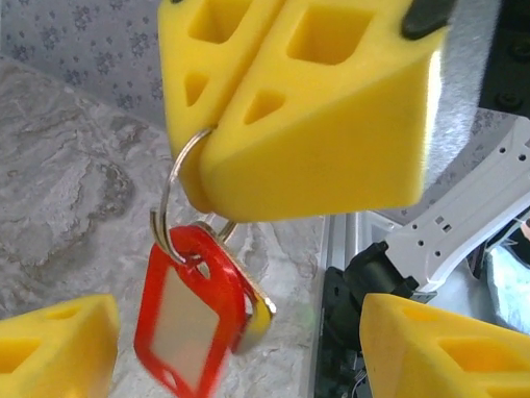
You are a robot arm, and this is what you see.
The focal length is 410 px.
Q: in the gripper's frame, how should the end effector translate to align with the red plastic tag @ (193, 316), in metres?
left by 0.008 metres / up by 0.016 metres

